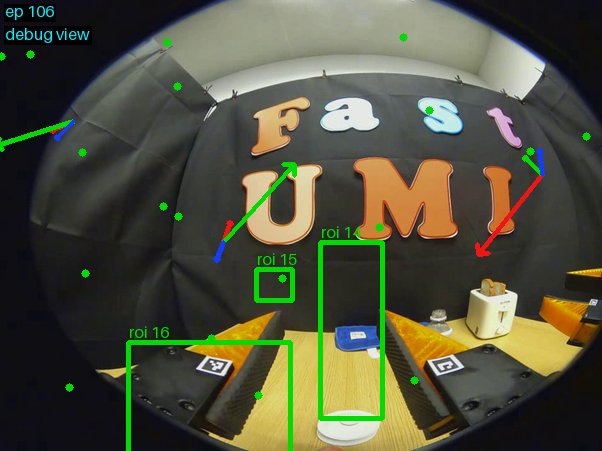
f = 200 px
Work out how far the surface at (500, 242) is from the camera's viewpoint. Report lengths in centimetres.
22.5 centimeters
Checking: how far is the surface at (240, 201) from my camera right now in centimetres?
34.5 centimeters
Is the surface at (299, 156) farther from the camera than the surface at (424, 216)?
Yes
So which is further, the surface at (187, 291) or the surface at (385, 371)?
The surface at (187, 291)
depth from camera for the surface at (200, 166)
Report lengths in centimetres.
37.6 centimeters
